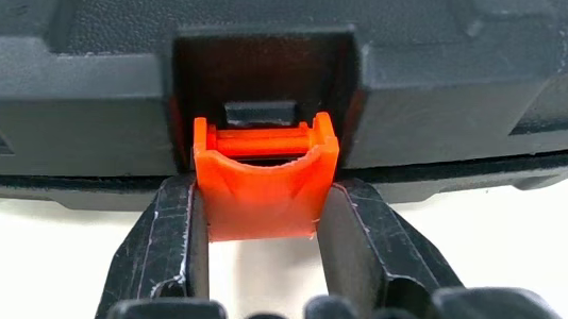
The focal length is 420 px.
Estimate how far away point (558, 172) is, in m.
0.106
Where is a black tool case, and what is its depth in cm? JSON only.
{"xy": [63, 48], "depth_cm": 7.3}
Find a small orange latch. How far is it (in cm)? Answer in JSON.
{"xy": [254, 202], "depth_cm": 9.1}
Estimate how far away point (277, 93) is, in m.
0.087
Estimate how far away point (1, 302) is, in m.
0.119
